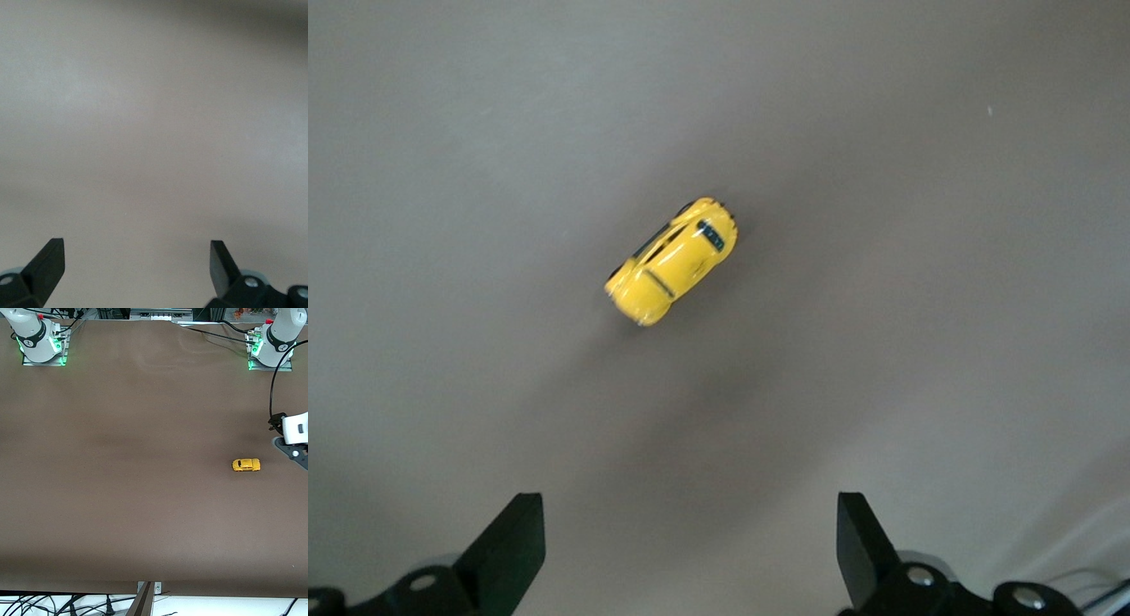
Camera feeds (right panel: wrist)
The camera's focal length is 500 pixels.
[request] Looking at the image, does the car at pixel <672, 261> sit to the right of the end effector?
[reply] No
[request] How much approach distance remains between the fingertips and the car at pixel <672, 261> (cm)? Leave out the unit.
[reply] 18.8
[request] On the wrist camera, does the arm need to shift up or down to be pointed dead at the car at pixel <672, 261>?
[reply] up
